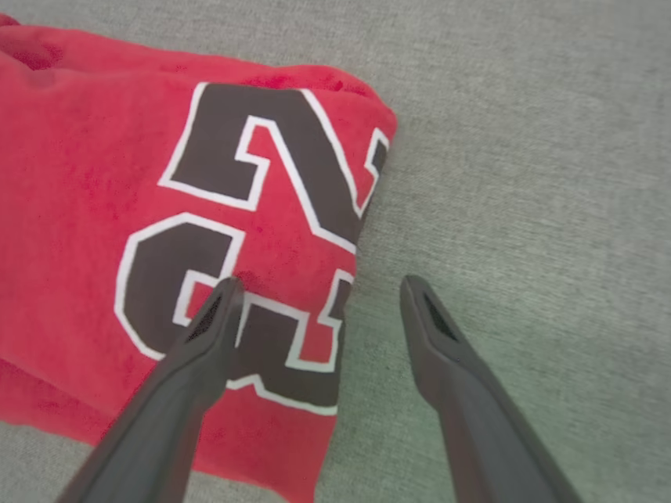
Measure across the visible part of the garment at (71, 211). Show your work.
True size ≈ 15.1 cm
Opposite edges: (28, 424), (107, 39)
Size in pixels = √((107 - 28)² + (424 - 39)²) = 393 px
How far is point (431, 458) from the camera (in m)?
0.129
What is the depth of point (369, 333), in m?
0.139
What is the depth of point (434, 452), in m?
0.129
